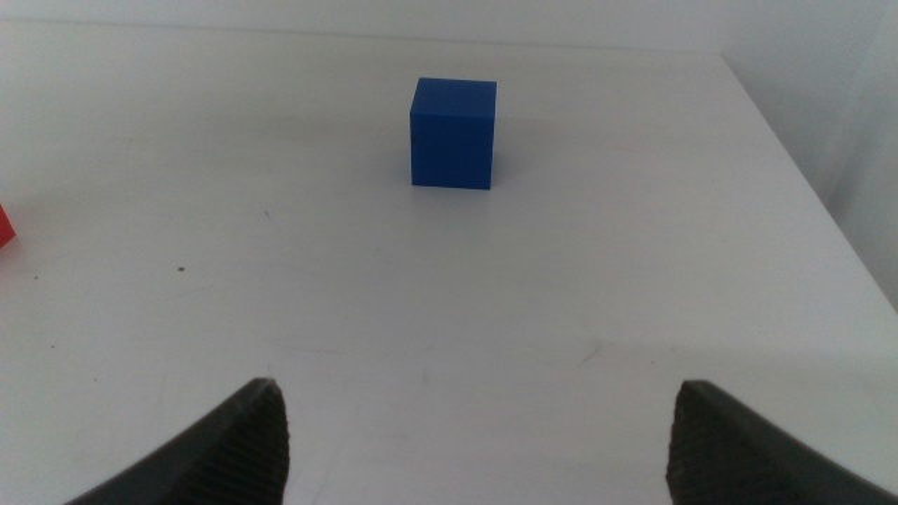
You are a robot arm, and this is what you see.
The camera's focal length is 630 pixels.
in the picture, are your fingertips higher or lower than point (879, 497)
In the picture, the fingertips appear higher than point (879, 497).
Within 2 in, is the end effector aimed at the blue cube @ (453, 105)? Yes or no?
Yes
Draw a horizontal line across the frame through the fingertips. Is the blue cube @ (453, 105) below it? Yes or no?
No.
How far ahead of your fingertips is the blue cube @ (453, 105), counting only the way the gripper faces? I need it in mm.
It's 298 mm.
